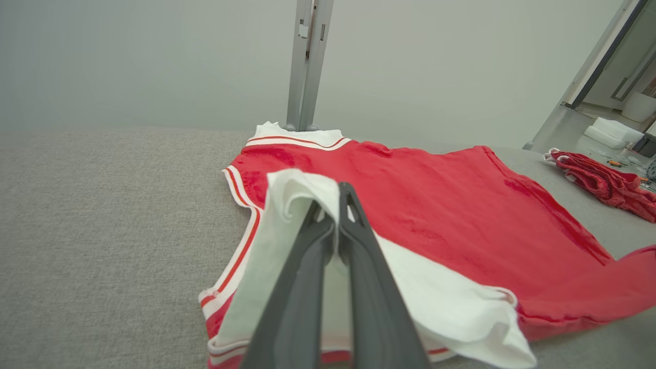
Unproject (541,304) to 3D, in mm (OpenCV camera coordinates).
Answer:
(180, 109, 202)

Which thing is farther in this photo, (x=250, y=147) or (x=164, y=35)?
(x=164, y=35)

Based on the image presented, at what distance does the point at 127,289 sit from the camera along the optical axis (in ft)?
0.530

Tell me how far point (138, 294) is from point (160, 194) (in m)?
0.100

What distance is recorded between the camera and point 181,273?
0.177m

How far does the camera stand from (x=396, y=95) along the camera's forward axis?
744 millimetres

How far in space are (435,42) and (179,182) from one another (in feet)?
2.363

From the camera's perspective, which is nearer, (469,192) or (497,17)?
(469,192)

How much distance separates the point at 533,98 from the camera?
897 mm

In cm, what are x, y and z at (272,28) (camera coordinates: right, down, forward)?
(-12.8, -33.4, 56.0)

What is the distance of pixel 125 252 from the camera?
18.2 cm

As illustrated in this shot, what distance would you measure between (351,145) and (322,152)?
51 mm

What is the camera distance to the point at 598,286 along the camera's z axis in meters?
0.236

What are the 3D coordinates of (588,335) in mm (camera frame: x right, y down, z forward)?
(225, 139, 199)

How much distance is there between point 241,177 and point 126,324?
0.477 ft

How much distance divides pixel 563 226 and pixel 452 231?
0.179 m

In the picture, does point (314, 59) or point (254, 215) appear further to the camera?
point (314, 59)

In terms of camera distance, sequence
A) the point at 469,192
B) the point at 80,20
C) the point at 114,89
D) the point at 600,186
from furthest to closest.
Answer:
the point at 114,89
the point at 80,20
the point at 600,186
the point at 469,192

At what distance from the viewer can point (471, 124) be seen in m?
0.896

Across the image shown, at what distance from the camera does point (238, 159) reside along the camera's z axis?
281 millimetres

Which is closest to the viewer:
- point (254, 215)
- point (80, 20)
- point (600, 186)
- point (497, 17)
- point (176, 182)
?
point (254, 215)

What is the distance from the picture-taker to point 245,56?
1.897 ft

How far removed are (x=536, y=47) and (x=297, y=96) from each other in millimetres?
780
